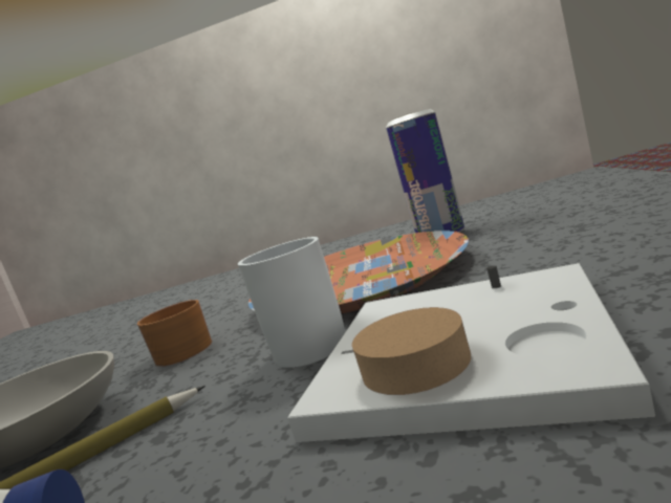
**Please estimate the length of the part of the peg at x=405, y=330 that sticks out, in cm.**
1.7

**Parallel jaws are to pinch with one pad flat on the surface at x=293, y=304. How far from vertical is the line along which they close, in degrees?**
89

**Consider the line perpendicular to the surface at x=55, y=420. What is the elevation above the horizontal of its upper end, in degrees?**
31

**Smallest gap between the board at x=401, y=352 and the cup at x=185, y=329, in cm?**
14.0

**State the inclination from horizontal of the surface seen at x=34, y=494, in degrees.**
22

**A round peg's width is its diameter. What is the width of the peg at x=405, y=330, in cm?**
5.0

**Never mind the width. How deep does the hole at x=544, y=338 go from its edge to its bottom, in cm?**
0.5

